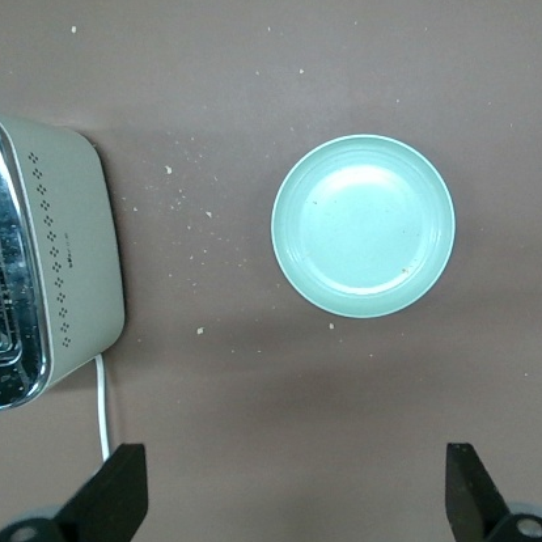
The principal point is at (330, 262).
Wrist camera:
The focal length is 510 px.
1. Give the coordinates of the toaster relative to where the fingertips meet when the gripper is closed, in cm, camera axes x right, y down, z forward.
(-23.6, -11.4, 22.0)
